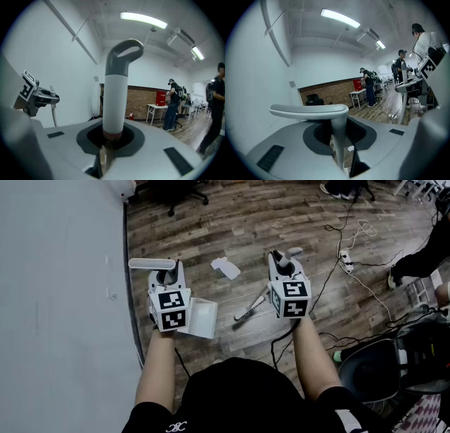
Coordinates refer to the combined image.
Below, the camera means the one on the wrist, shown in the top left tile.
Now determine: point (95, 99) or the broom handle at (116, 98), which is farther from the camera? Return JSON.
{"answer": "point (95, 99)"}
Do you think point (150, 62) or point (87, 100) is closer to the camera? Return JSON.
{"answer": "point (87, 100)"}
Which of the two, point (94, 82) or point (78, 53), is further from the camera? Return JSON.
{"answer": "point (94, 82)"}
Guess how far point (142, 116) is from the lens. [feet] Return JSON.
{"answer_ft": 6.2}
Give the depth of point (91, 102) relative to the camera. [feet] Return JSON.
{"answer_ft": 5.8}
